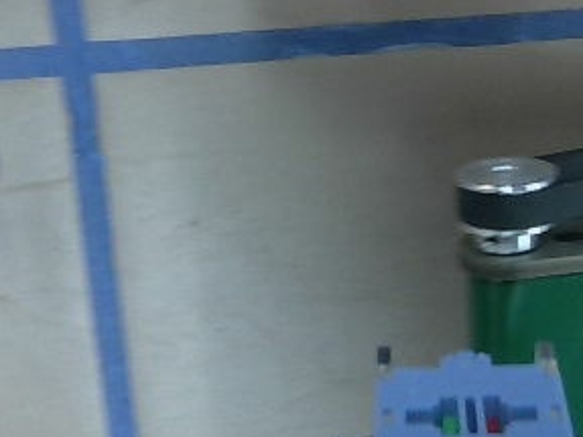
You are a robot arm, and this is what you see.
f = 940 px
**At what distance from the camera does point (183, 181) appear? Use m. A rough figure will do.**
Around 0.32 m

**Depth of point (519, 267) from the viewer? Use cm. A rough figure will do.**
Around 25 cm

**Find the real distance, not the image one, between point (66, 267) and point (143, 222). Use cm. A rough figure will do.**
Around 3 cm

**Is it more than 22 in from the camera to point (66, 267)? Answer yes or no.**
No

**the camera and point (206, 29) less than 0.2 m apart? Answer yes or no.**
No

